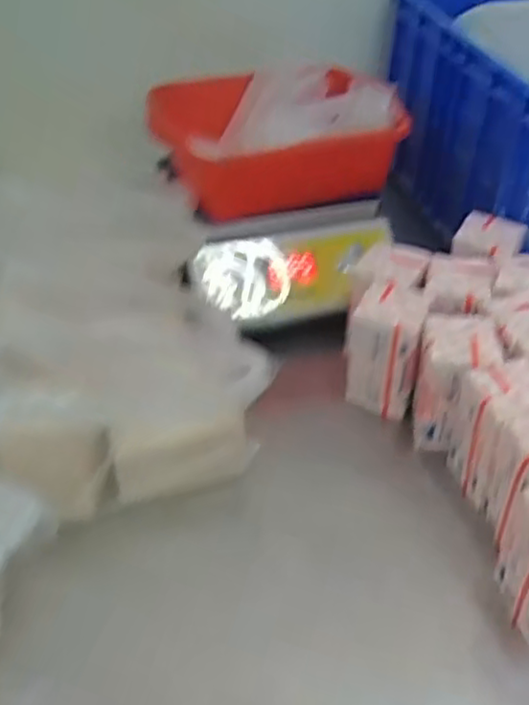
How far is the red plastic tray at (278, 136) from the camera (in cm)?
88.1
